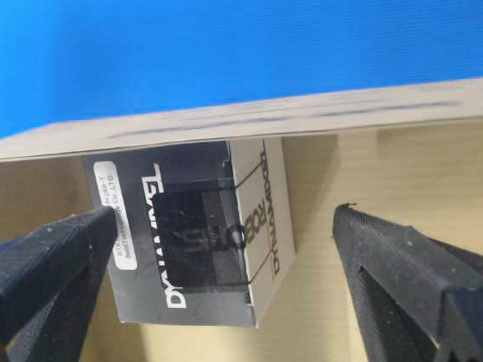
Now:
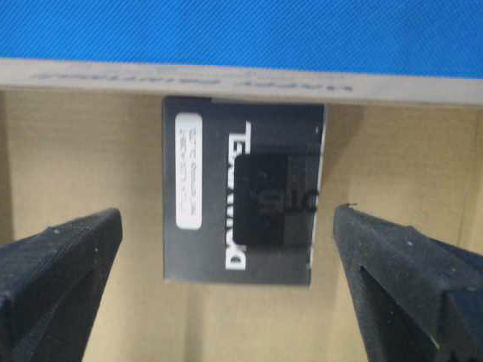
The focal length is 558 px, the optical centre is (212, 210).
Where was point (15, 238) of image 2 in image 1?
[103, 293]
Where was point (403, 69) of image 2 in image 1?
[477, 63]
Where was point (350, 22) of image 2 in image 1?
[401, 23]
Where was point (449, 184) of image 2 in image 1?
out of view
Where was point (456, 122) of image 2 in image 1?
out of view
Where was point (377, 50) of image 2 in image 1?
[439, 48]
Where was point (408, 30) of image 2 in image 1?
[475, 18]
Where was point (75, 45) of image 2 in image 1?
[124, 103]
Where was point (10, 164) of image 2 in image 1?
hidden
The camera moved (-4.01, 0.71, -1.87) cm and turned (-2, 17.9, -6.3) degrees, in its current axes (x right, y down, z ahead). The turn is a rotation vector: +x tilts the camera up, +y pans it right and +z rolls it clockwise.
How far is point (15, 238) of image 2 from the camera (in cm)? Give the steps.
Same point in image 1: (103, 293)
Lens distortion: small
With the camera's turn undone = (103, 293) rotated by (2, -17.9, 6.3) degrees = (-104, 258)
Shift in x = -104 - 15 = -119 px
Pixels from centre = -104 - 212 = -316 px
Depth = (focal length * move right - pixels from centre * move ahead) / shift = (558 * (-4.01) - (-316) * (-1.87)) / (-119) = (-2237.58 - 590.92) / (-119) = -2828.5 / (-119) = 23.8 cm
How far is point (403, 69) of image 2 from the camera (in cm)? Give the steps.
Same point in image 1: (477, 63)
Lens distortion: small
With the camera's turn undone = (477, 63) rotated by (2, -17.9, 6.3) degrees = (301, 75)
Shift in x = 301 - 403 = -102 px
Pixels from centre = 301 - 212 = 89 px
Depth = (focal length * move right - pixels from centre * move ahead) / shift = (558 * (-4.01) - 89 * (-1.87)) / (-102) = (-2237.58 - (-166.43)) / (-102) = -2071.15 / (-102) = 20.3 cm
